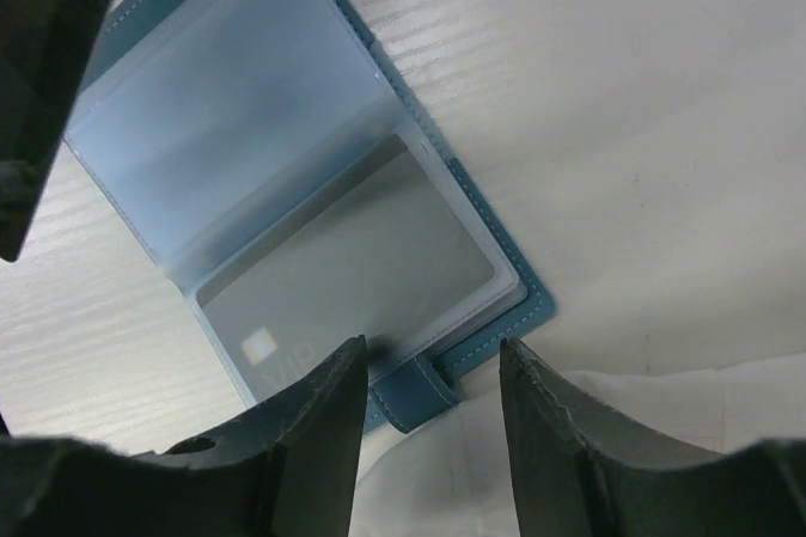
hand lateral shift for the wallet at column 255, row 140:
Left by 5.4 cm.
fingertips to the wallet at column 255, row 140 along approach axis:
5.3 cm.
